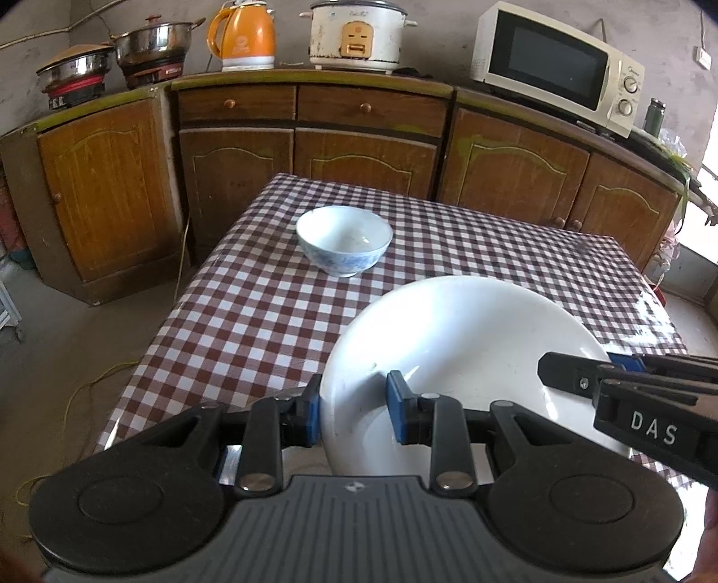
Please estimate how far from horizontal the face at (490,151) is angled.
89 degrees
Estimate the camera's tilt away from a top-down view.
50 degrees
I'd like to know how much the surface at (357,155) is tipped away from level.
88 degrees
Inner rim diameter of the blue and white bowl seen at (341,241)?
0.120 m
